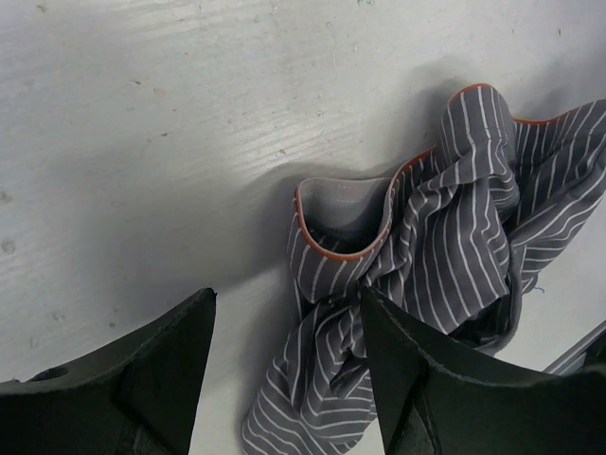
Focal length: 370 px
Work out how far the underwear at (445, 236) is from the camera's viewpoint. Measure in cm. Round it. I'd say 17 cm.
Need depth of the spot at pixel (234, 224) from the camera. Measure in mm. I'd say 151 mm.
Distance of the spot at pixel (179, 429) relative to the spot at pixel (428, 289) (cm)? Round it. The distance is about 12 cm.
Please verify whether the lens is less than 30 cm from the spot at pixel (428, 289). Yes
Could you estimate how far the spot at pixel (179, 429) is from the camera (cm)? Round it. 10 cm from the camera.
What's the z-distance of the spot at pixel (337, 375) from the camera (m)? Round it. That's 0.17 m.
